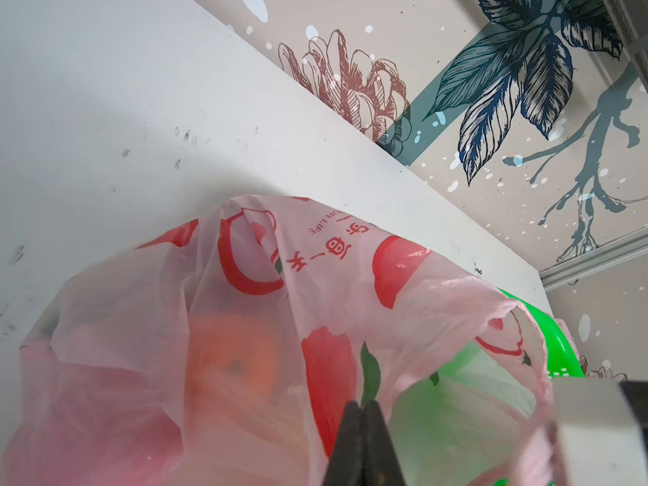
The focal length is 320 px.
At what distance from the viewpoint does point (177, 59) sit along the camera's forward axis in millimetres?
375

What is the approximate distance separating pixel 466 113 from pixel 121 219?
531 mm

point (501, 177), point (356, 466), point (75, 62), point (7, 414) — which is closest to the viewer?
point (356, 466)

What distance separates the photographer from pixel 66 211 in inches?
9.86

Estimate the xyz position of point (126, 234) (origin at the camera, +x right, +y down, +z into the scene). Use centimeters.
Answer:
(-15.1, -0.7, 26.6)

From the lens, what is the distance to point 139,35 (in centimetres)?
35.8

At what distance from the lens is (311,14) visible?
44.9 cm

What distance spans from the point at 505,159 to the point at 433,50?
266 millimetres

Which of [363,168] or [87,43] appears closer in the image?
[87,43]

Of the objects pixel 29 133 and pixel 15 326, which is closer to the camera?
pixel 15 326

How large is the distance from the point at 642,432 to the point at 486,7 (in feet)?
1.68

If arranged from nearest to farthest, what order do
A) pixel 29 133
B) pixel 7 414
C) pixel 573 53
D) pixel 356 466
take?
1. pixel 356 466
2. pixel 7 414
3. pixel 29 133
4. pixel 573 53

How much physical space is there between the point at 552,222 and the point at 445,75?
0.47m

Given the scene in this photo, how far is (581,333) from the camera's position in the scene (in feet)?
2.42

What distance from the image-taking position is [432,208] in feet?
1.98

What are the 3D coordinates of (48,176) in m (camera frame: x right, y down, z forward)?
(-0.197, -0.046, 0.253)

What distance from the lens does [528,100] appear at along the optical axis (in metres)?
0.51

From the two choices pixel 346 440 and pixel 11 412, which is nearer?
pixel 346 440

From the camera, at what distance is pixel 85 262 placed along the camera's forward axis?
0.24 meters

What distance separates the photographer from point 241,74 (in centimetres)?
43.1

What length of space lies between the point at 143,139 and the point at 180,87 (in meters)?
0.09

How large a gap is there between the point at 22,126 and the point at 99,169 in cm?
5.1

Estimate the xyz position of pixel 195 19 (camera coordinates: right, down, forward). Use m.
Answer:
(-0.162, -0.271, 0.424)
